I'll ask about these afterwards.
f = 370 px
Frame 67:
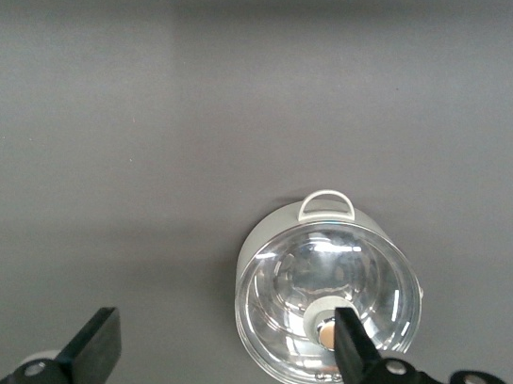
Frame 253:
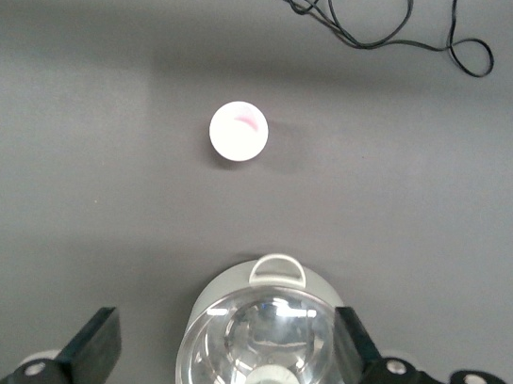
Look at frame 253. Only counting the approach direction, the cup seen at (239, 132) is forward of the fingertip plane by 395 millimeters.
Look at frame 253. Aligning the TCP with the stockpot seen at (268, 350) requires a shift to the right.
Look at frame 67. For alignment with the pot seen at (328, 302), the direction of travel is right.
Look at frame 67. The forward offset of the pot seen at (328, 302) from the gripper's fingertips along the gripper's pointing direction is 259 millimeters.
